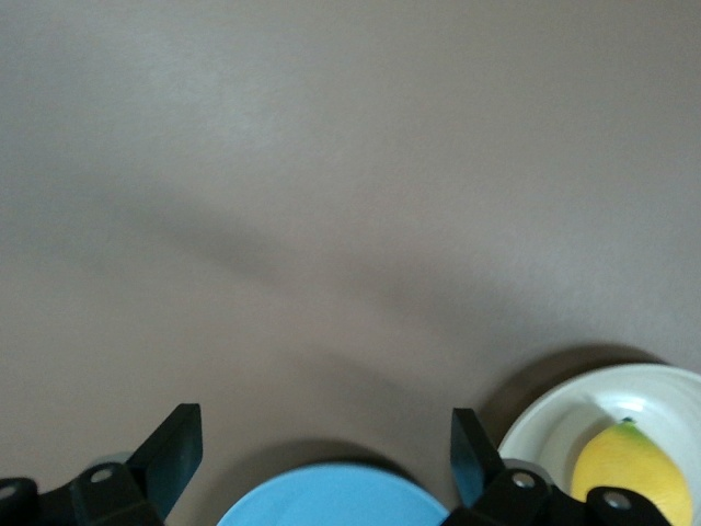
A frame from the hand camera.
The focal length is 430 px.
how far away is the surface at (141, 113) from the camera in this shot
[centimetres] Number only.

26.9

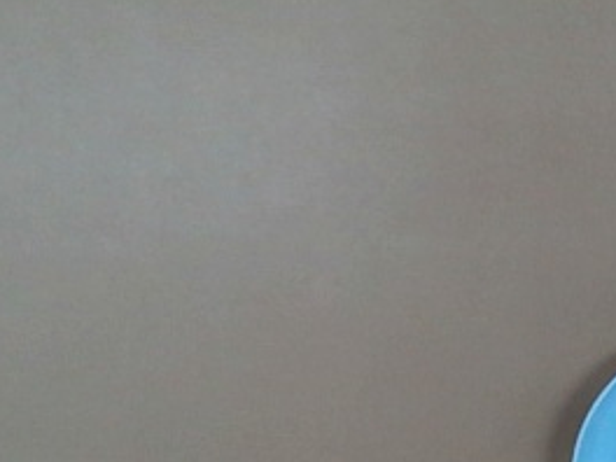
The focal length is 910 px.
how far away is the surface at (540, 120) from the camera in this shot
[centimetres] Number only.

59.8

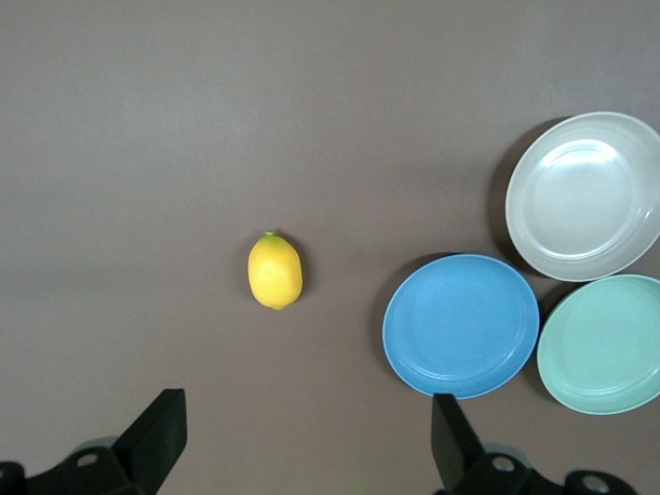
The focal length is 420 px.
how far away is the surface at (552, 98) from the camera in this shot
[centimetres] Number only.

48.0

